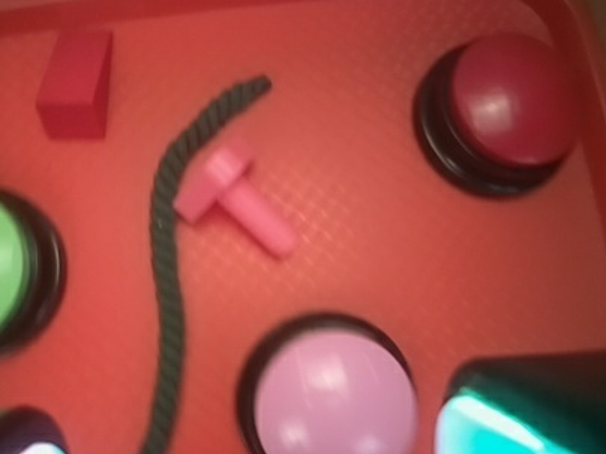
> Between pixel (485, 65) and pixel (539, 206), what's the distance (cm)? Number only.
8.3
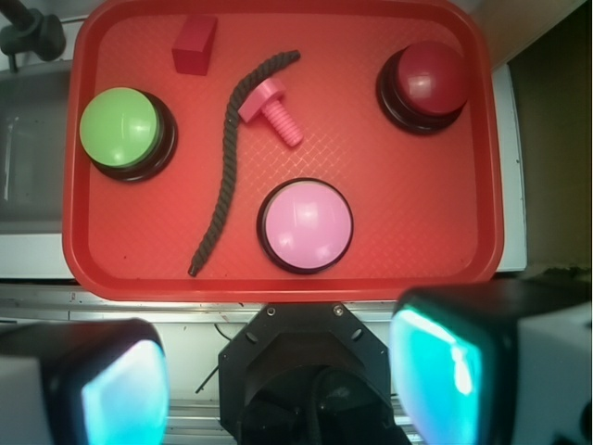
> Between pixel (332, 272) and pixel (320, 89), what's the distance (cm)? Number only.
17.6
